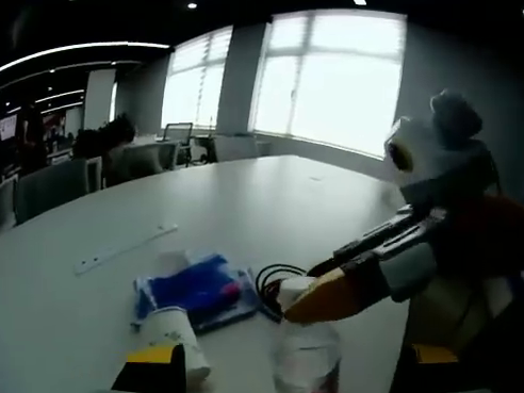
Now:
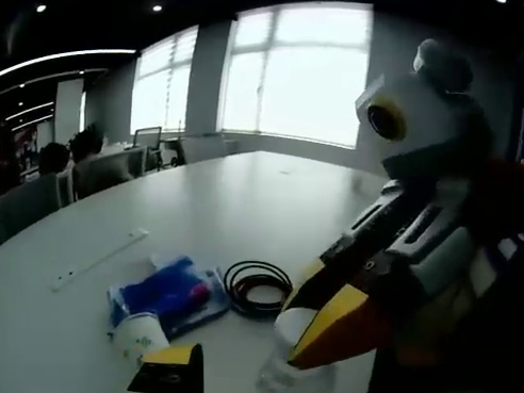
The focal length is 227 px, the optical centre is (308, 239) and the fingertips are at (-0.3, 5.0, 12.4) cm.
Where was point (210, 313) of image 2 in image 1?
[239, 313]
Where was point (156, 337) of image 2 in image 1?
[185, 332]
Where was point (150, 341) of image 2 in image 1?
[179, 336]
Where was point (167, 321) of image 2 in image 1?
[196, 317]
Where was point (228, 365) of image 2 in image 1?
[253, 366]
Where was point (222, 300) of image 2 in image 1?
[251, 301]
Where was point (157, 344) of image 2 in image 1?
[185, 339]
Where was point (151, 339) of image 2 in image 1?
[181, 334]
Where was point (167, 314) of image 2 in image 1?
[196, 310]
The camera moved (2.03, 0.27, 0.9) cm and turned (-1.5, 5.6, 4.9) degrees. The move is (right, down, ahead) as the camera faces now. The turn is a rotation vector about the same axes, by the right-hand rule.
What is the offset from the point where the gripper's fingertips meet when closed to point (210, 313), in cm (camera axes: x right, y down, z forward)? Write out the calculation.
Same point in image 1: (239, 313)
Lens distortion: too large to triangulate
Depth by eye ≈ 30.6 cm
Right of the camera ≈ -14.7 cm
Down from the camera ≈ 11.2 cm
From the fingertips = (right, down, depth) - fingertips = (-14.7, 11.2, 30.6) - (-0.3, 5.0, 12.4) = (-14.4, 6.2, 18.2) cm
Between the fingers? no
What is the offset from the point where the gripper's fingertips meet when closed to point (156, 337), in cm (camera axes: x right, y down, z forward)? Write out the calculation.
Same point in image 1: (185, 332)
Lens distortion: too large to triangulate
Depth by eye ≈ 21.6 cm
Right of the camera ≈ -18.9 cm
Down from the camera ≈ 12.2 cm
From the fingertips = (right, down, depth) - fingertips = (-18.9, 12.2, 21.6) - (-0.3, 5.0, 12.4) = (-18.6, 7.2, 9.2) cm
Between the fingers? no
